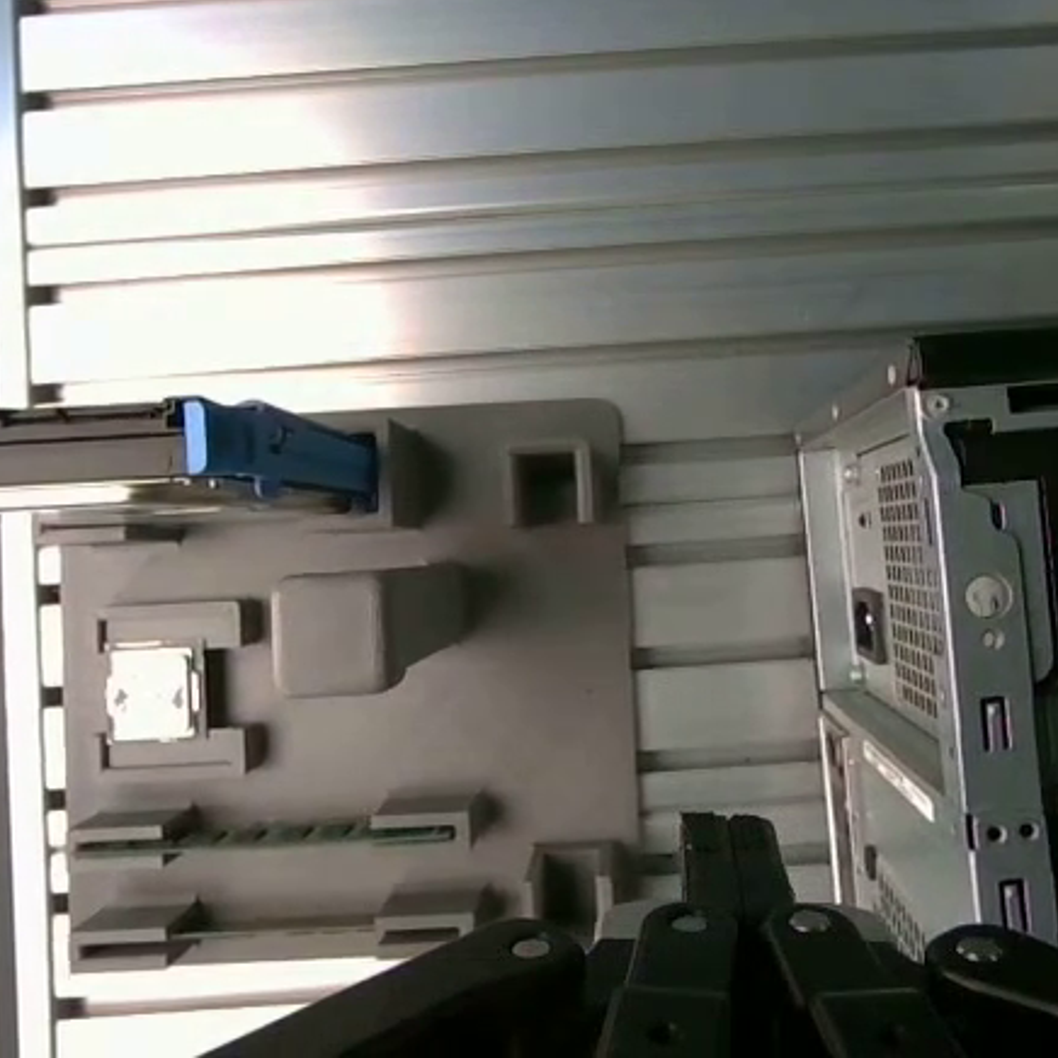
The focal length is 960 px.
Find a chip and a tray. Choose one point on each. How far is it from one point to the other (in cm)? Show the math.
Chip: at (151, 695), depth ≈ 35.3 cm
Tray: at (484, 624), depth ≈ 36.7 cm
Gap in the image plane ≈ 12.4 cm
Depth gap = 36.7 - 35.3 = 1.4 cm
Straight-line distance = sqrt(gap in the image plane^2 + depth gap^2) = sqrt(12.4^2 + 1.4^2) = 12.5 cm
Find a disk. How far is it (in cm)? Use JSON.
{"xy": [74, 454], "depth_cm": 22.3}
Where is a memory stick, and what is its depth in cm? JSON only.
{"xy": [277, 835], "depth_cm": 35.1}
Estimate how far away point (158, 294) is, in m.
0.381
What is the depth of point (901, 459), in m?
0.281
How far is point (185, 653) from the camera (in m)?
0.355
